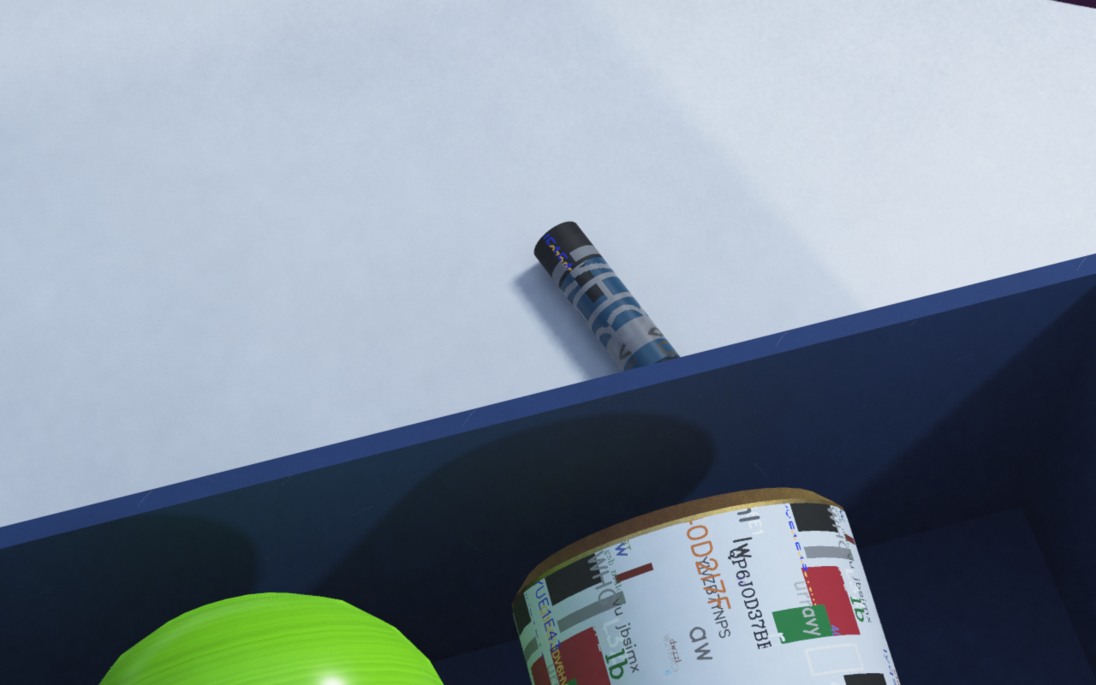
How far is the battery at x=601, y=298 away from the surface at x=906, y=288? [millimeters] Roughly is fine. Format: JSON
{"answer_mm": 86}
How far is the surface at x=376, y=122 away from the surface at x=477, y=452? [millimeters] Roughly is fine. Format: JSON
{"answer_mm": 197}
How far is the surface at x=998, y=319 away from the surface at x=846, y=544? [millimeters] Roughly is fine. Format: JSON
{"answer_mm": 73}
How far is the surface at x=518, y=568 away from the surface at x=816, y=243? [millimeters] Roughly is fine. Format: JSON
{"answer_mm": 152}
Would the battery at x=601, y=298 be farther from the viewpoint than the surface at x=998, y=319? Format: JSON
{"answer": true}
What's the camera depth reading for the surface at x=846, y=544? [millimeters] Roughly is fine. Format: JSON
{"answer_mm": 552}
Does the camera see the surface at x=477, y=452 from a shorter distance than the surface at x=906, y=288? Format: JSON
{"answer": true}
